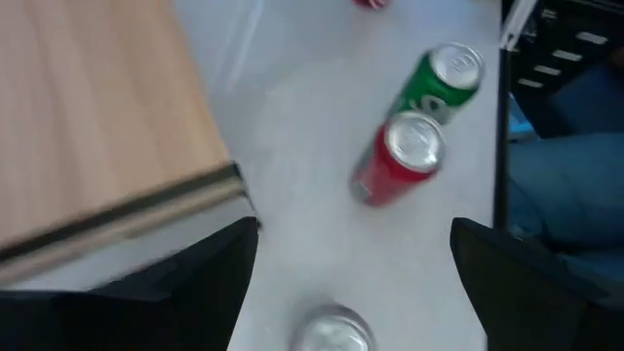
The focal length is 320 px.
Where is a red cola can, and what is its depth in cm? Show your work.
Pixel: (402, 160)
Edges: (374, 137), (418, 181)
Size in pixels = √((418 - 374)² + (181 - 137)²) = 62 px
Real size ≈ 5.4 cm
Depth = focal length × real size / size in pixels = 320 × 5.4 / 62 = 27.9 cm
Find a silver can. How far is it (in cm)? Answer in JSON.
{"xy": [334, 331], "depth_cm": 21.6}
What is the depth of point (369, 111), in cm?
40.9
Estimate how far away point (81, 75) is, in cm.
22.7
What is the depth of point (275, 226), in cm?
35.2
